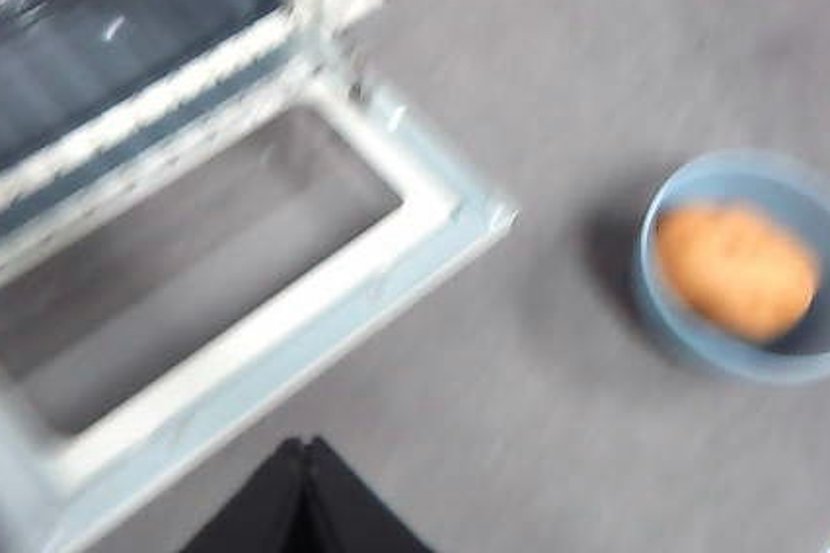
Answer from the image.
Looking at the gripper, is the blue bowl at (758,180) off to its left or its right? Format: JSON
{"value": "right"}
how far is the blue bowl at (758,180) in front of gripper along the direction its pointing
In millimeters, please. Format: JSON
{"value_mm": 359}
